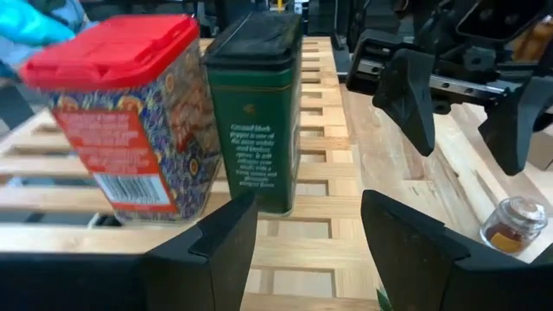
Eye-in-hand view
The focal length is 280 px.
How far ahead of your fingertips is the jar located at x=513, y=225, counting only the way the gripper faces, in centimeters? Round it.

About 14 centimeters.

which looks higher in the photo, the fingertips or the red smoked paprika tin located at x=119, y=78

The red smoked paprika tin located at x=119, y=78.

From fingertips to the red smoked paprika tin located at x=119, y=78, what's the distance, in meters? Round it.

About 0.08 meters.

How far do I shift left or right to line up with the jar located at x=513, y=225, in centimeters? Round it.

23 centimeters right.

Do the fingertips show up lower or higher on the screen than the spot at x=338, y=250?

Higher.

